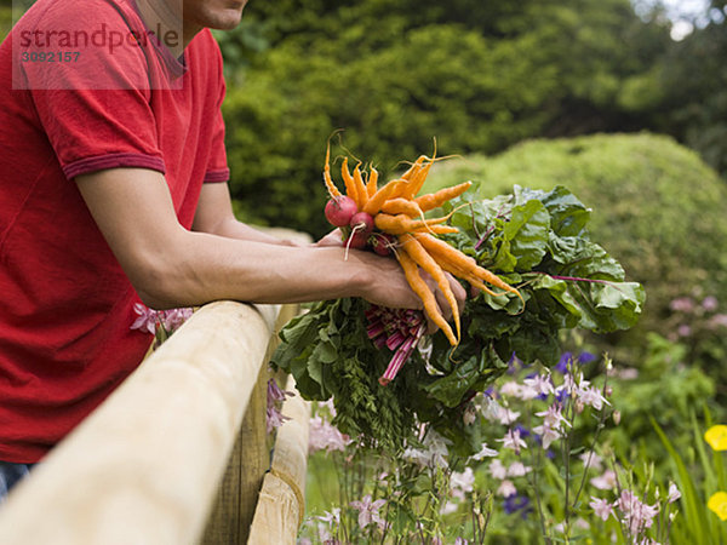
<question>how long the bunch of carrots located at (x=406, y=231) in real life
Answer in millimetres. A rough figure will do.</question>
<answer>257</answer>
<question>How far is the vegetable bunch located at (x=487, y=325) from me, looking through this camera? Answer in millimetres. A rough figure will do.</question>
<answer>1153</answer>
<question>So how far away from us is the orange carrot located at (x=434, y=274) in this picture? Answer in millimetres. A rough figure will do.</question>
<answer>1043</answer>
